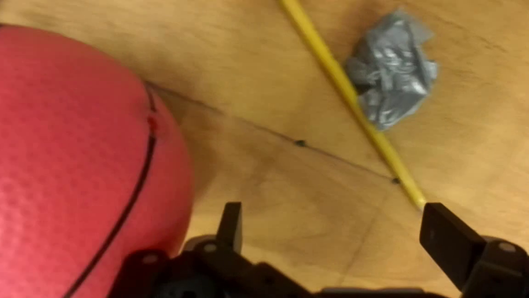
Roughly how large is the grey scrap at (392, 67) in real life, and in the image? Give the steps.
True size ≈ 4.5 cm
Edge pixels: (363, 36), (423, 100)
Apparent size = √((423 - 363)² + (100 - 36)²) = 88 px
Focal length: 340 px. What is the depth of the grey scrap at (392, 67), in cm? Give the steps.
Depth = focal length × true size / apparent size = 340 × 4.5 / 88 = 17.4 cm
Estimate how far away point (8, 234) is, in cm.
8.6
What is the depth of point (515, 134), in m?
0.215
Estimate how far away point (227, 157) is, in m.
0.195
